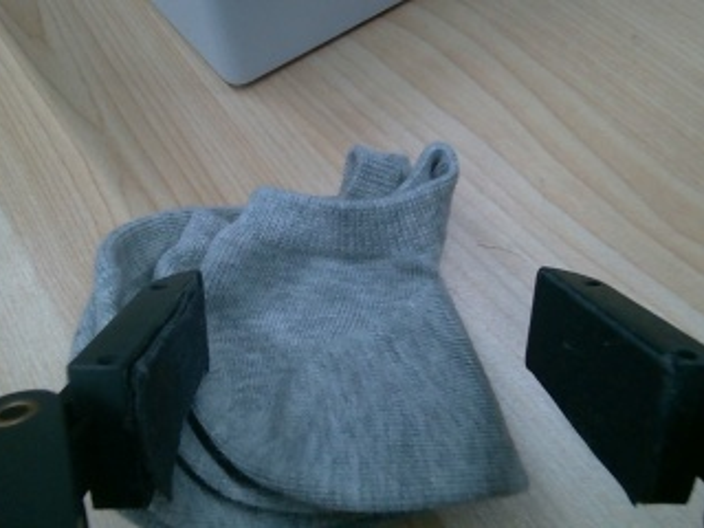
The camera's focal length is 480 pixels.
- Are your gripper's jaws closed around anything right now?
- No, the jaws are open
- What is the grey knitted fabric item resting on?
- The grey knitted item is resting on a light wooden surface.
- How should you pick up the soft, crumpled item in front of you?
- Pinch a raised fold and lift gently
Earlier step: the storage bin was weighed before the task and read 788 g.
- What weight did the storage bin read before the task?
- 788 g
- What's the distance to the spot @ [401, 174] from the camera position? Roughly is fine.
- 12 cm
